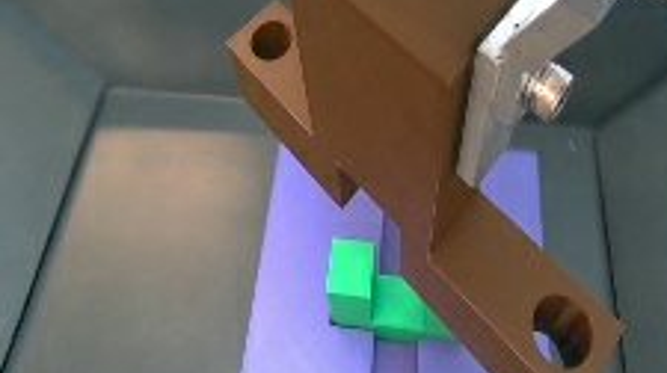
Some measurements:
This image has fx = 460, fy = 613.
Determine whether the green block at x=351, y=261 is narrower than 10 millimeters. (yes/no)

no

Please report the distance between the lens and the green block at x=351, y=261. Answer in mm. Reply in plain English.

The depth of the green block at x=351, y=261 is 318 millimeters.

